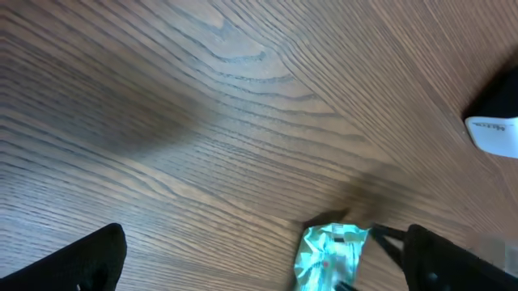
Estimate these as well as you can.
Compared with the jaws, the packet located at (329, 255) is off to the right.
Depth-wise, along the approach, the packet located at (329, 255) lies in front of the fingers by 12.5 centimetres.
